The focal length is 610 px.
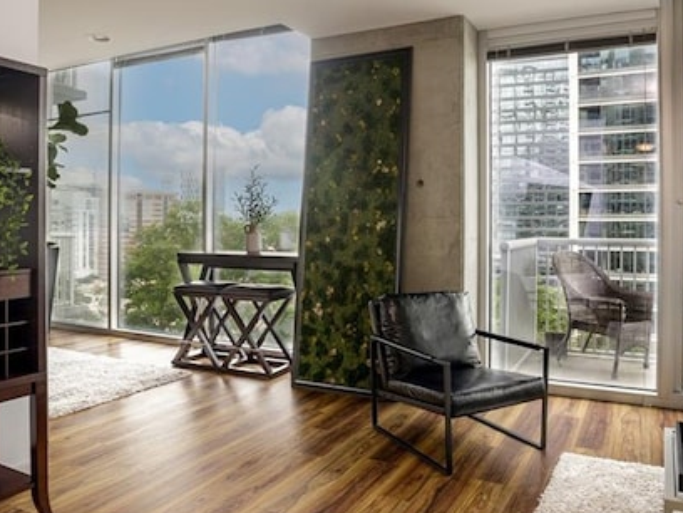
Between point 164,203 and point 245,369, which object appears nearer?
point 245,369

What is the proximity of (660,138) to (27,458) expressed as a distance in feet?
12.9

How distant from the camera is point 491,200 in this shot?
433cm

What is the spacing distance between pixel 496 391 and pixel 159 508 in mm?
1642

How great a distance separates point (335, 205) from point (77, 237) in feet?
11.0

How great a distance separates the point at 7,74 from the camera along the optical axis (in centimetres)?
238

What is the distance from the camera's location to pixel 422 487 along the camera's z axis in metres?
2.81

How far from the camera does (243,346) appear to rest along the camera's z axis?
516 centimetres

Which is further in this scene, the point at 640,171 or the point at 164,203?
the point at 164,203

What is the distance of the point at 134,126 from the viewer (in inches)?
237

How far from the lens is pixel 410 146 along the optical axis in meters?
4.19

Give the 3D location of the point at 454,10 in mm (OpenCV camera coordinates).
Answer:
(740, -1605, 3870)

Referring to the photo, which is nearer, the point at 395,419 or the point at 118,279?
the point at 395,419

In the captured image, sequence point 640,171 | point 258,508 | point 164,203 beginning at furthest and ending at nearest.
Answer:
1. point 164,203
2. point 640,171
3. point 258,508

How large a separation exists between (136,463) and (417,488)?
1.39 metres

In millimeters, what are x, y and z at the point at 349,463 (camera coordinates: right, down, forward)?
(40, 1022, 3083)

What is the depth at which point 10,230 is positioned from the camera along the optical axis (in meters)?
2.26

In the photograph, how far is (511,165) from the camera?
14.0 ft

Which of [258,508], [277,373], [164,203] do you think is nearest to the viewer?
[258,508]

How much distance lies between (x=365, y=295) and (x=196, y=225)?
2146mm

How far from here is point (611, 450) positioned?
3196mm

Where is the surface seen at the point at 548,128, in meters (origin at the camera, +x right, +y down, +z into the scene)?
(1.43, -0.89, 4.13)

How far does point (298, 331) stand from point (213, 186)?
70.7 inches
